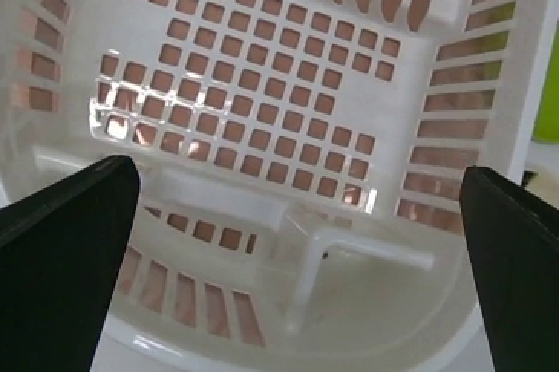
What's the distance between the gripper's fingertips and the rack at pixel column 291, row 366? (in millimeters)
Approx. 229 mm
